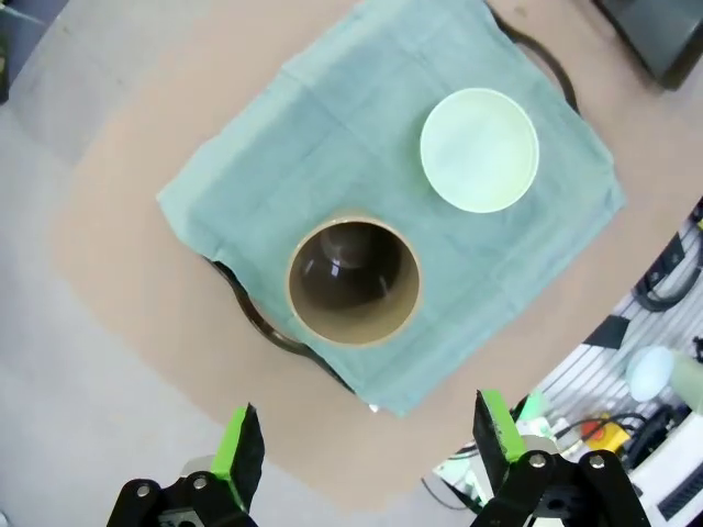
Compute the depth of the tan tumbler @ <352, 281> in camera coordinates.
Approximately 0.394 metres.
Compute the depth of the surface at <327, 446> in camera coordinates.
Approximately 0.478 metres.
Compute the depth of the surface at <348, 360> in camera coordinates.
Approximately 0.430 metres.
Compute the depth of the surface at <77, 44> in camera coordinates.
Approximately 1.076 metres.
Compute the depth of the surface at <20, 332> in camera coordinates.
Approximately 1.353 metres.
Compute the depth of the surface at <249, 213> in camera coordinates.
Approximately 0.392 metres.
